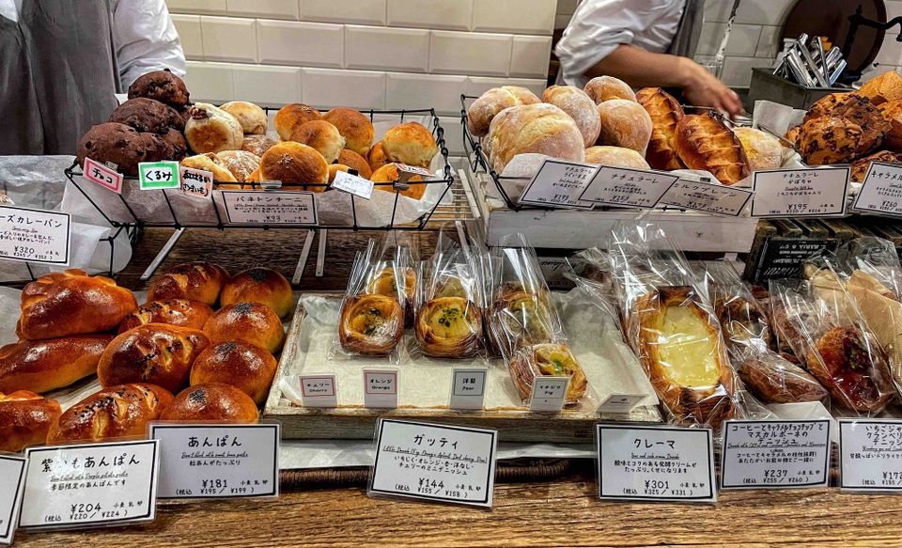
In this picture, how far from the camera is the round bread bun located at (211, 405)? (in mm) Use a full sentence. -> The range from the camera to the round bread bun located at (211, 405) is 549 mm.
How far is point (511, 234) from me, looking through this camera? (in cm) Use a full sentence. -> The z-distance from the camera to point (511, 234) is 70 cm.
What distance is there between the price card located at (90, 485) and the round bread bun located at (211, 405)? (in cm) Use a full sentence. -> The estimated distance from the round bread bun located at (211, 405) to the price card located at (90, 485) is 10 cm.
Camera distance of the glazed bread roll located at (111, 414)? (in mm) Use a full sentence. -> Relative to the camera, the glazed bread roll located at (111, 414) sits at a depth of 543 mm.
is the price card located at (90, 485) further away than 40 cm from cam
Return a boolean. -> true
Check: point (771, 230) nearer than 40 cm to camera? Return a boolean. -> false
